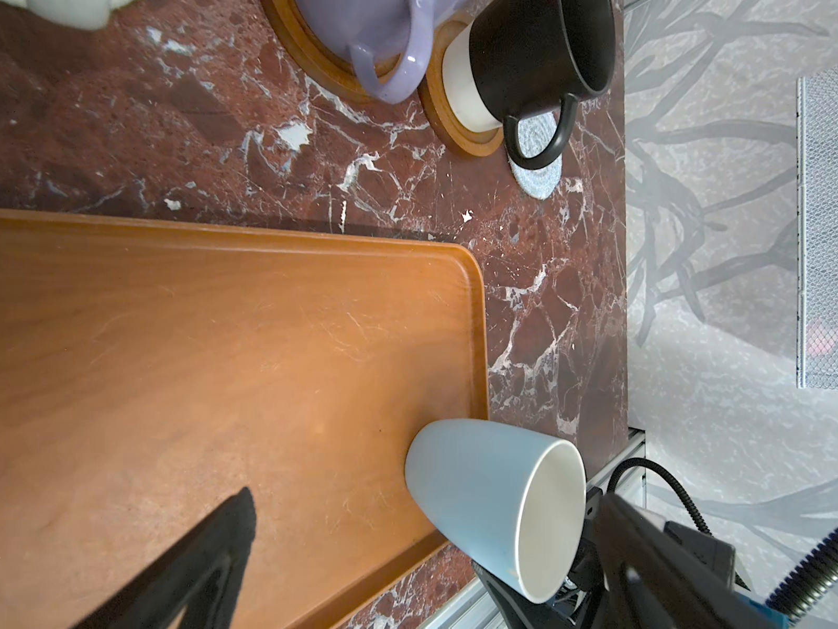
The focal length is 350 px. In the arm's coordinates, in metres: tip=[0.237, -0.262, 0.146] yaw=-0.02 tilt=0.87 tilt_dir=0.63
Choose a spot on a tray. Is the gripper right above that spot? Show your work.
Tray: pixel (140, 336)
Where the gripper would land: (249, 417)
Error right in the image ≈ -0.047 m
Error up in the image ≈ 0.042 m
Image right, in the arm's axes = (cos(yaw), sin(yaw)) = (cos(-0.02), sin(-0.02)) = (1.000, -0.020)
Image up, in the arm's axes = (-sin(yaw), cos(yaw)) = (0.020, 1.000)
Move = error right × image right + error up × image up = -0.047 × (1.000, -0.020) + 0.042 × (0.020, 1.000) = (-0.046, 0.043) m
Target = tip + move = (0.237, -0.262) + (-0.046, 0.043) = (0.191, -0.219) m
Length of the move = √((-0.046)² + 0.043²) = 0.063 m
Lined up (within 0.02 m)? 0.063 ≥ 0.02, so no
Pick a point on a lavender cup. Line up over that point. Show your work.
Lavender cup: pixel (384, 48)
Where the gripper would land: (249, 417)
Error right in the image ≈ 0.059 m
Error up in the image ≈ 0.196 m
Image right, in the arm's axes = (cos(yaw), sin(yaw)) = (cos(-0.02), sin(-0.02)) = (1.000, -0.020)
Image up, in the arm's axes = (-sin(yaw), cos(yaw)) = (0.020, 1.000)
Move = error right × image right + error up × image up = 0.059 × (1.000, -0.020) + 0.196 × (0.020, 1.000) = (0.063, 0.195) m
Target = tip + move = (0.237, -0.262) + (0.063, 0.195) = (0.300, -0.067) m
Length of the move = √(0.063² + 0.195²) = 0.205 m
Lined up before the move (within 0.02 m)? 0.205 ≥ 0.02, so no
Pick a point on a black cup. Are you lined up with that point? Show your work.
Black cup: pixel (530, 53)
Where the gripper would land: (249, 417)
Error right in the image ≈ 0.139 m
Error up in the image ≈ 0.207 m
Image right, in the arm's axes = (cos(yaw), sin(yaw)) = (cos(-0.02), sin(-0.02)) = (1.000, -0.020)
Image up, in the arm's axes = (-sin(yaw), cos(yaw)) = (0.020, 1.000)
Move = error right × image right + error up × image up = 0.139 × (1.000, -0.020) + 0.207 × (0.020, 1.000) = (0.143, 0.204) m
Target = tip + move = (0.237, -0.262) + (0.143, 0.204) = (0.380, -0.058) m
Length of the move = √(0.143² + 0.204²) = 0.249 m
Lined up (within 0.02 m)? 0.249 ≥ 0.02, so no
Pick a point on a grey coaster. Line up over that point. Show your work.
Grey coaster: pixel (538, 184)
Where the gripper would land: (249, 417)
Error right in the image ≈ 0.293 m
Error up in the image ≈ 0.186 m
Image right, in the arm's axes = (cos(yaw), sin(yaw)) = (cos(-0.02), sin(-0.02)) = (1.000, -0.020)
Image up, in the arm's axes = (-sin(yaw), cos(yaw)) = (0.020, 1.000)
Move = error right × image right + error up × image up = 0.293 × (1.000, -0.020) + 0.186 × (0.020, 1.000) = (0.297, 0.180) m
Target = tip + move = (0.237, -0.262) + (0.297, 0.180) = (0.534, -0.082) m
Length of the move = √(0.297² + 0.180²) = 0.347 m
Lined up before the move (within 0.02 m)? 0.347 ≥ 0.02, so no
